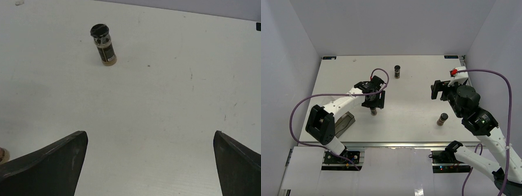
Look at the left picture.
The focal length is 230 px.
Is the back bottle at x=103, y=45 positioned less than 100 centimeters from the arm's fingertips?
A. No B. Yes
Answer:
B. Yes
